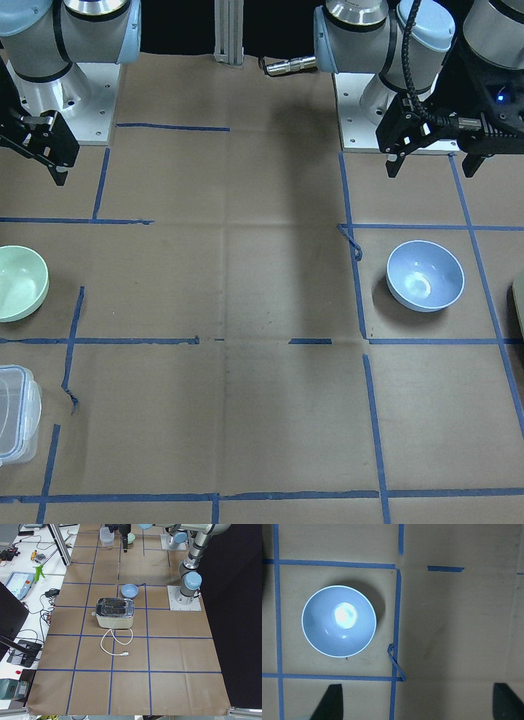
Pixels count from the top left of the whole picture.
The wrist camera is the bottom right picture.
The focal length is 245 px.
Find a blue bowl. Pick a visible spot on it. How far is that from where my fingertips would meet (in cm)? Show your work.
Where the fingertips would meet: at (419, 686), depth ~ 16.0 cm
Blue bowl: at (339, 621), depth ~ 49.6 cm
Forward = object depth - fingertip depth = 49.6 - 16.0 = 33.6 cm
Right of the fingertips ~ -13.7 cm
Down from the fingertips ~ -0.9 cm
Straight-line distance = sqrt(forward**2 + right**2 + down**2) = sqrt(33.6**2 + (-13.7)**2 + (-0.9)**2) = 36.3 cm
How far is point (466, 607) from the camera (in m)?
0.499
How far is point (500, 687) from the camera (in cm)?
13.7
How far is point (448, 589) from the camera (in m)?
0.492
